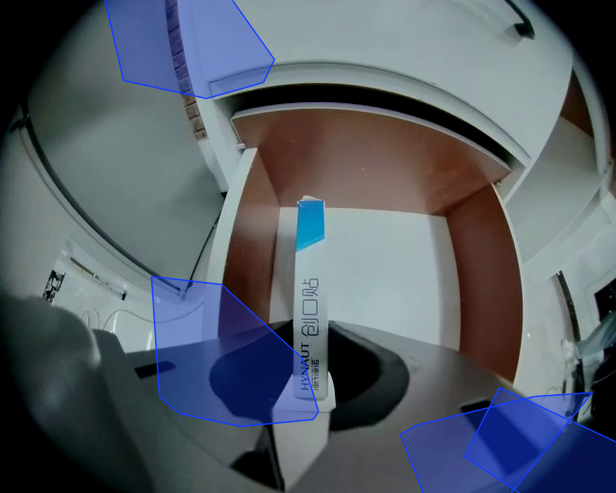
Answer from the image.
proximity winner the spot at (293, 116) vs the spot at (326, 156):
the spot at (293, 116)
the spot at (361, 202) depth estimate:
20.8 centimeters
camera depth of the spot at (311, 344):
9.1 centimeters
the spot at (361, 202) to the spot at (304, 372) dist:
21.5 centimeters
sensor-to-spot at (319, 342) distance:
9.2 centimeters
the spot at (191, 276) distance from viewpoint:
48.6 centimeters
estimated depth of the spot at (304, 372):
8.4 centimeters
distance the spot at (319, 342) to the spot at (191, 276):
63.1 centimeters
